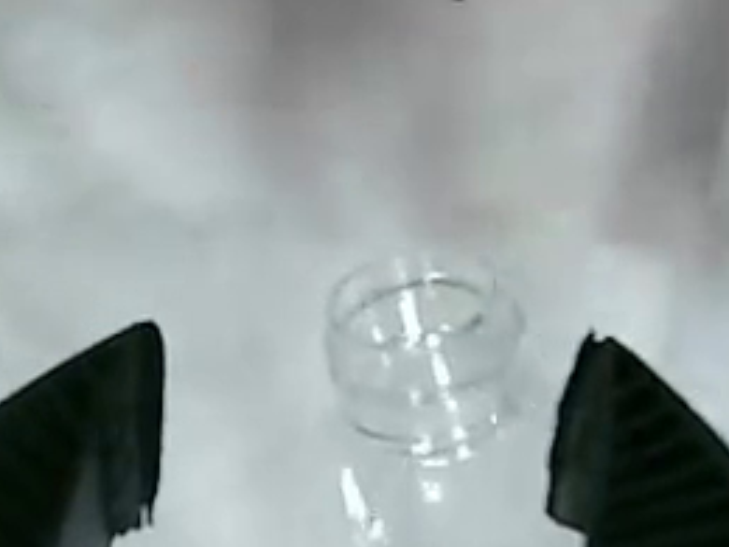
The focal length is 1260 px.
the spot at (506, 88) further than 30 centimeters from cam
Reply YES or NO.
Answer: NO
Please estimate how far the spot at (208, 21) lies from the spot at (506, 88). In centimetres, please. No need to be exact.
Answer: About 3 centimeters
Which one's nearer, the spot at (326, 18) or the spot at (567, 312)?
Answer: The spot at (326, 18)
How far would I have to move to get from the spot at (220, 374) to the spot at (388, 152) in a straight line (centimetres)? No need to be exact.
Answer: About 4 centimeters
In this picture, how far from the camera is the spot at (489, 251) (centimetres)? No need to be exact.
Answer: About 16 centimeters
